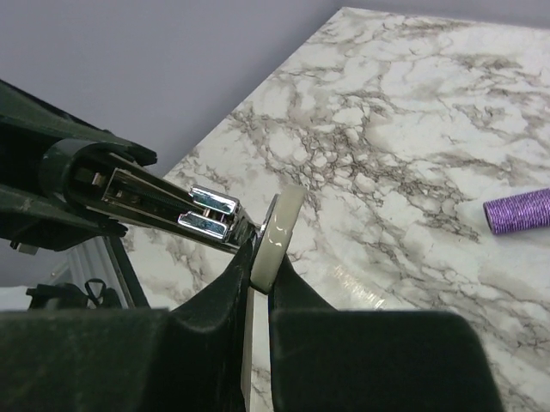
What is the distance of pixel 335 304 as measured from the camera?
40.6 cm

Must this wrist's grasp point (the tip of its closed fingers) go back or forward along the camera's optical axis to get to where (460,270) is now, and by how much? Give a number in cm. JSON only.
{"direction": "forward", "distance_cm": 21.4}

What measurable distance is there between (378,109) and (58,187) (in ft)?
1.680

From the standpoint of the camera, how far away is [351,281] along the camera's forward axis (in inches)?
16.27

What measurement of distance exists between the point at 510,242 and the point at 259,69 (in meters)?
0.612

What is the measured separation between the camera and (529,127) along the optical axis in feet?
1.357

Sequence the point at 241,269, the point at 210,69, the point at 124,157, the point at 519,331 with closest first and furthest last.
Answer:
the point at 241,269, the point at 124,157, the point at 519,331, the point at 210,69

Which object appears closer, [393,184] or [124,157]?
[124,157]

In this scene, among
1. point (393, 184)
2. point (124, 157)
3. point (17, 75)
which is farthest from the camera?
point (17, 75)

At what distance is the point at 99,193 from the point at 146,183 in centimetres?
1.8

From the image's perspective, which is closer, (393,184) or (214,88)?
(393,184)

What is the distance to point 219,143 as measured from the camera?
69.3 cm

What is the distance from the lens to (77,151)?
0.384ft

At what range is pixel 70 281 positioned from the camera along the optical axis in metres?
0.677

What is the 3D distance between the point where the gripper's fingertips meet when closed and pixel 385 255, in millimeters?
298

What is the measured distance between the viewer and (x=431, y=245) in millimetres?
392

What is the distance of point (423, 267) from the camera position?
1.257 feet

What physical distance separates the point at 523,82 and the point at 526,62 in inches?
1.63

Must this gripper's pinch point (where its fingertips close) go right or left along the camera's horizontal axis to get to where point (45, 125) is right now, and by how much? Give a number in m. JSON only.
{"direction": "left", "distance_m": 0.093}

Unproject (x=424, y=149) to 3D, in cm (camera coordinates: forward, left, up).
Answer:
(46.5, -20.4, 8.0)

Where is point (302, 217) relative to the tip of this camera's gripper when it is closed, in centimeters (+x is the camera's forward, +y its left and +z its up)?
(35.0, -4.3, 0.5)

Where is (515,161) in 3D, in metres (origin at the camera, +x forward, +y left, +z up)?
(0.399, -0.285, 0.055)

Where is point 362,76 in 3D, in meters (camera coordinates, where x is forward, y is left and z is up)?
(0.605, -0.153, 0.236)

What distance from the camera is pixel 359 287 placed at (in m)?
0.403

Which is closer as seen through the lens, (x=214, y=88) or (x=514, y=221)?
(x=514, y=221)

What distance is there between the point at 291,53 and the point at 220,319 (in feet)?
2.687

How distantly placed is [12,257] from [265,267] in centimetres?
78.3
